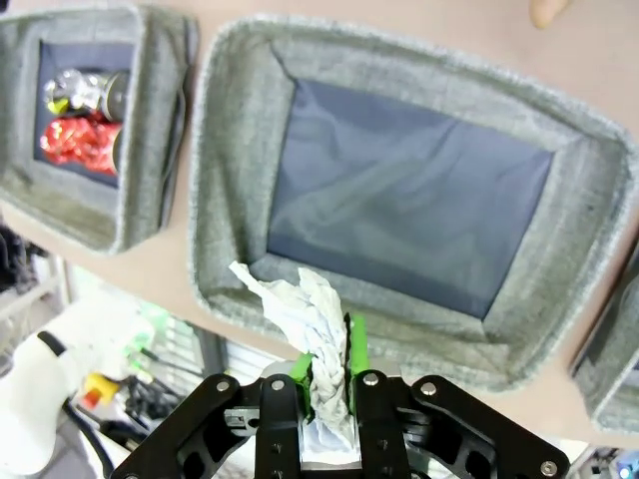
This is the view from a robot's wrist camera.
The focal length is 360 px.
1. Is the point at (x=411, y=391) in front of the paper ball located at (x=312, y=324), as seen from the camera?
yes
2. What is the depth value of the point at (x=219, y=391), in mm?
104 mm
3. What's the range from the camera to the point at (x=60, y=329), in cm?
46.6 cm
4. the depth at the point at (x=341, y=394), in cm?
12.1 cm
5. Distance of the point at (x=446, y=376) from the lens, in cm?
26.2 cm
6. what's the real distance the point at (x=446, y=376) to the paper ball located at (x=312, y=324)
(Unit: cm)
18.3 cm
